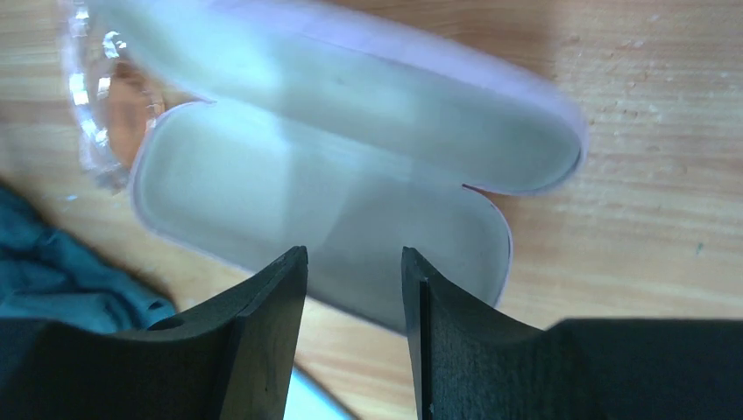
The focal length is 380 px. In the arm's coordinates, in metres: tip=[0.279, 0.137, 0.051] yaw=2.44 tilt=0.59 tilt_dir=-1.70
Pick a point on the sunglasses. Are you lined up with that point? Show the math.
Sunglasses: pixel (97, 115)
Spot straight below the gripper: (365, 241)
Error right in the picture ≈ -0.157 m
Error up in the picture ≈ 0.044 m
Picture right, in the arm's axes = (cos(yaw), sin(yaw)) = (cos(2.44), sin(2.44)) = (-0.764, 0.645)
Picture up, in the arm's axes = (-sin(yaw), cos(yaw)) = (-0.645, -0.764)
Move = error right × picture right + error up × picture up = -0.157 × (-0.764, 0.645) + 0.044 × (-0.645, -0.764) = (0.092, -0.135) m
Target = tip + move = (0.279, 0.137) + (0.092, -0.135) = (0.371, 0.002) m
Distance to move = √(0.092² + (-0.135)²) = 0.163 m
Lined up (within 0.02 m)? 0.163 ≥ 0.02, so no
